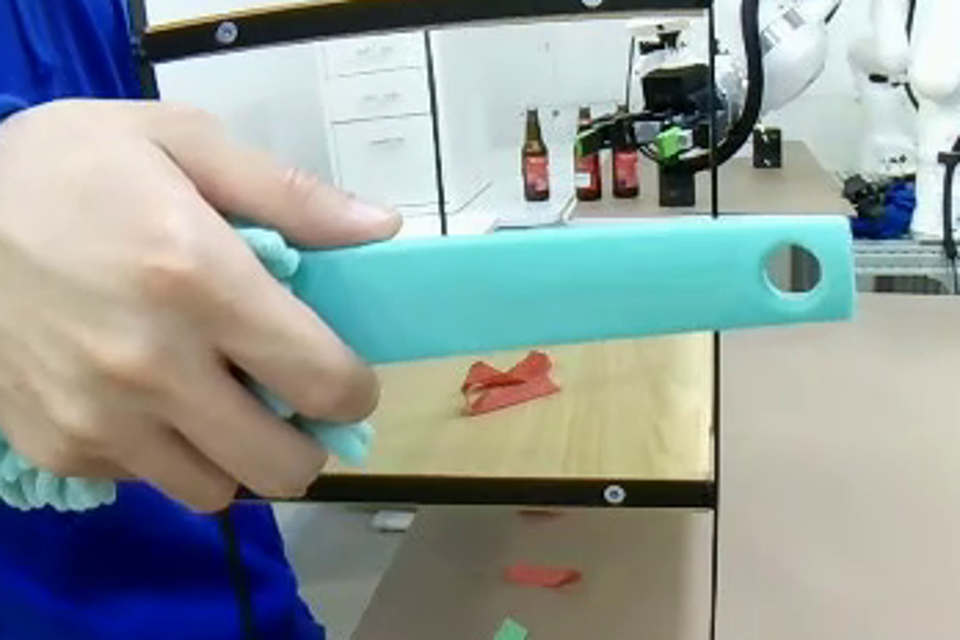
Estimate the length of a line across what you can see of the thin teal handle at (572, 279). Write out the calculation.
Actual span: about 2.7 cm
Opposite edges: (568, 230), (578, 339)
Span in pixels = sqrt((578 - 568)^2 + (339 - 230)^2) = 109 px
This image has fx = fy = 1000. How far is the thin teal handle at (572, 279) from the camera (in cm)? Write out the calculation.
Distance = focal length * actual span / span in pixels = 1000 * 2.7 / 109 = 24.8 cm
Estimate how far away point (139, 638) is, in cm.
60.7
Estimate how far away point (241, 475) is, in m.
0.237
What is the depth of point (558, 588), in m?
0.598
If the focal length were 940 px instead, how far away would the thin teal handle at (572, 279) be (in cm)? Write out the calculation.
Distance = focal length * actual span / span in pixels = 940 * 2.7 / 109 = 23.3 cm
